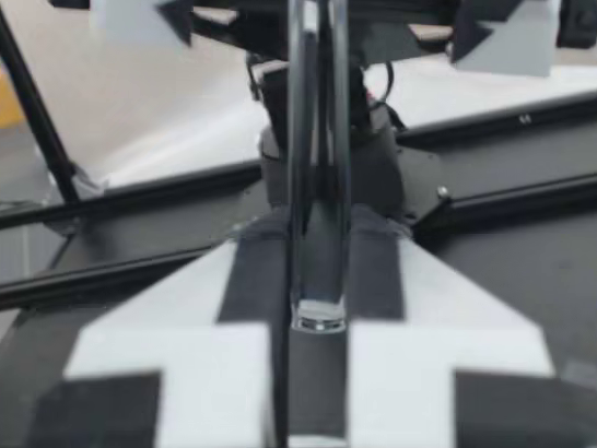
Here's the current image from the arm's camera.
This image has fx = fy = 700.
(1) Quick one: point x=270, y=105 or point x=508, y=168, which is farther out from the camera?
Solution: Point x=508, y=168 is the farther one.
(2) Distance between point x=95, y=281 and point x=434, y=178 please
Roughly is fine.
Solution: Approximately 0.35 m.
(3) Range to point x=434, y=178? Roughly is fine.
Solution: It's about 0.68 m away.
(4) does the camera sit more than 0.9 m from point x=6, y=443
True or false?
Solution: False
(5) distance from camera to point x=95, y=281? Roughly is fine.
Solution: The camera is 0.68 m from point x=95, y=281.
